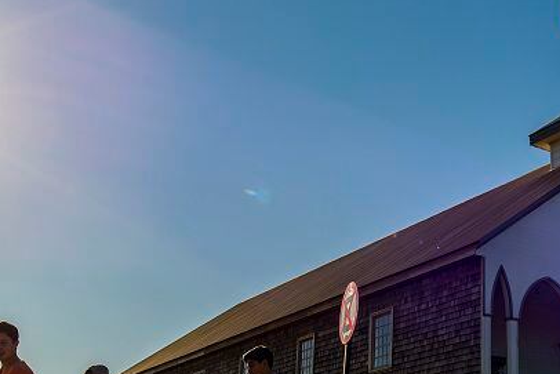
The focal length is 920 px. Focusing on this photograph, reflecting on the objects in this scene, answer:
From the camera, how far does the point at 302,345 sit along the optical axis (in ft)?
94.2

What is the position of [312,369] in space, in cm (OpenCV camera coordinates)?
(99, 548, 2766)

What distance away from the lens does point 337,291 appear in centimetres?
2682

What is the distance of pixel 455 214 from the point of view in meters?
28.9

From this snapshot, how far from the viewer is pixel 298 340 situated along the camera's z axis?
94.8ft

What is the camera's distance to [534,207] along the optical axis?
21.6m

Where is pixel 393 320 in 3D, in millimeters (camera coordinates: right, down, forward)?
(2991, 3513, 23942)

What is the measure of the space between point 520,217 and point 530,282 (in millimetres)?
1581

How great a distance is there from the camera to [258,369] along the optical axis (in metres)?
7.19

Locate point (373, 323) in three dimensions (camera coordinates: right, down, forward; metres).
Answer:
(2.54, 3.72, 24.87)

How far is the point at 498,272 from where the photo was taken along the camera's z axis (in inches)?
824

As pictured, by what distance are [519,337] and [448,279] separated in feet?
12.1

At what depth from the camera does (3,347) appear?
23.5ft

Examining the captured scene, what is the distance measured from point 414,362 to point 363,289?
3176mm

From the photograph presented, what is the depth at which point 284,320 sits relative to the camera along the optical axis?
29.2 metres
